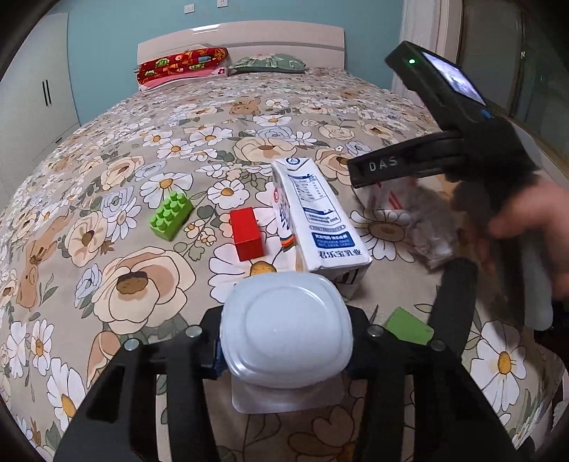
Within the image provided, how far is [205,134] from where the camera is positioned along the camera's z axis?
0.331m

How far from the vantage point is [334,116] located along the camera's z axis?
0.424 metres

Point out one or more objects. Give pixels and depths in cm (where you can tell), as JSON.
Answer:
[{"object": "red block", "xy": [246, 235], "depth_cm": 15.7}, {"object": "wardrobe", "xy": [31, 106]}, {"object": "black cylinder", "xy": [453, 305], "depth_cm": 10.8}, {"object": "green block", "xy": [408, 324], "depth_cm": 10.4}, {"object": "white-and-blue milk carton", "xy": [314, 220], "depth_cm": 12.8}, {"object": "green toy brick", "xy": [171, 214], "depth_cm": 17.6}]

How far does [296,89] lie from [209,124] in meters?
0.508

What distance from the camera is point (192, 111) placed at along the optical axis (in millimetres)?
478

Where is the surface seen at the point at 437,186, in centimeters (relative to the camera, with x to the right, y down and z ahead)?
(21.5, -7.1, 25.2)

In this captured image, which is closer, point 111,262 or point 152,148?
point 111,262

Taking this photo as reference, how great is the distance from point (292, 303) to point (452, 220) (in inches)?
6.34

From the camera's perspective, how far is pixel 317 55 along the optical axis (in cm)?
132.6

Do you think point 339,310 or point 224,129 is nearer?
point 339,310

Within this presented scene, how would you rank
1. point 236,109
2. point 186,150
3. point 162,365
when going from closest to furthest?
point 162,365 < point 186,150 < point 236,109

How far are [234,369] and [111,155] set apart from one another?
46.4cm

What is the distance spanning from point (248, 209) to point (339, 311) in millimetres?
123

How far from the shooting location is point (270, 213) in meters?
0.199

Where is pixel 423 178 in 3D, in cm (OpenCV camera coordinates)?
(19.9, -8.4, 26.5)

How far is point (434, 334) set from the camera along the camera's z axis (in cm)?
10.1

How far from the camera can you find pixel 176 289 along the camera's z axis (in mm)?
141

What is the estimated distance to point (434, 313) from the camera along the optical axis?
0.116 meters
